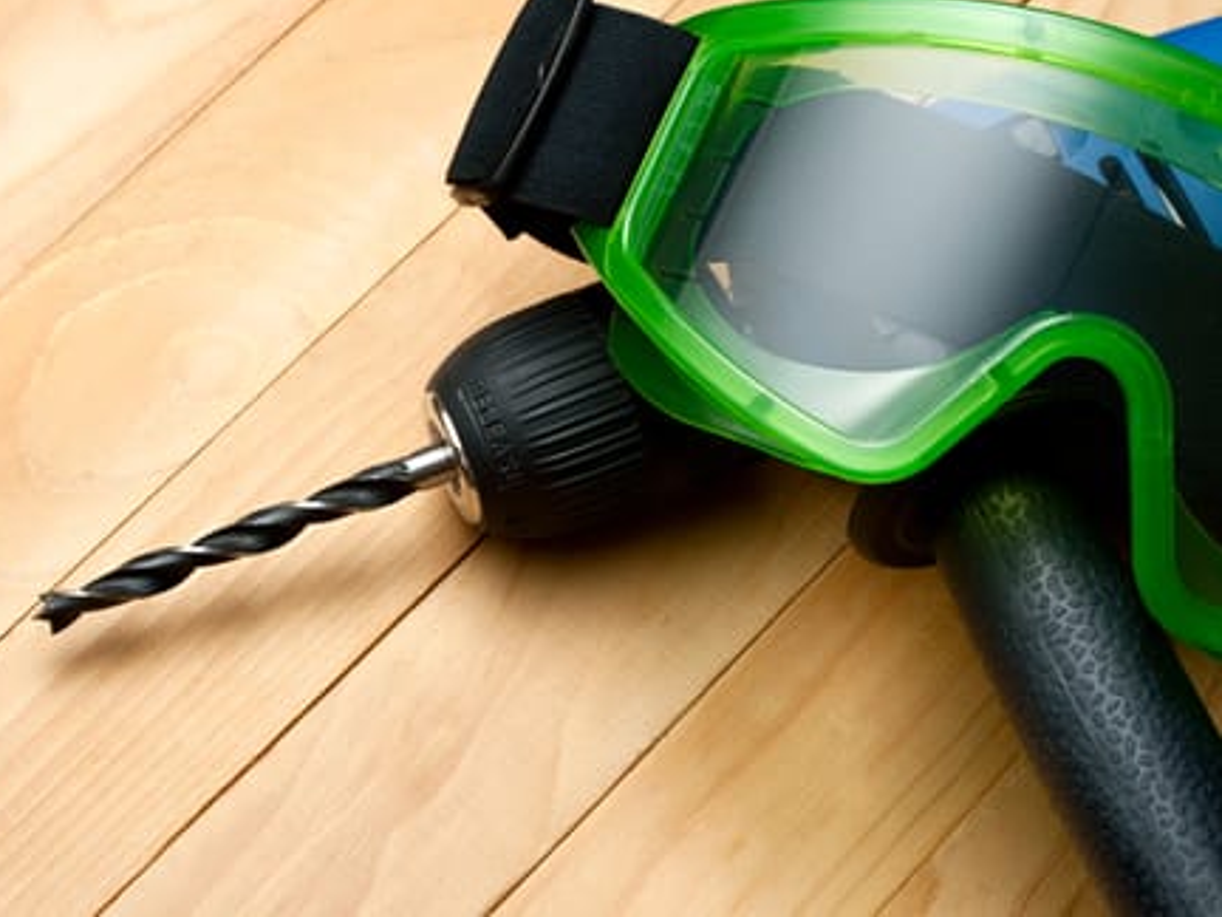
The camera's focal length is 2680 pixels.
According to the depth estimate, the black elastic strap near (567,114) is 449 millimetres from the camera.
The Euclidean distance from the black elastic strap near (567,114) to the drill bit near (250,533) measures 102 millimetres.
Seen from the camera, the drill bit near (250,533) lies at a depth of 493 millimetres.
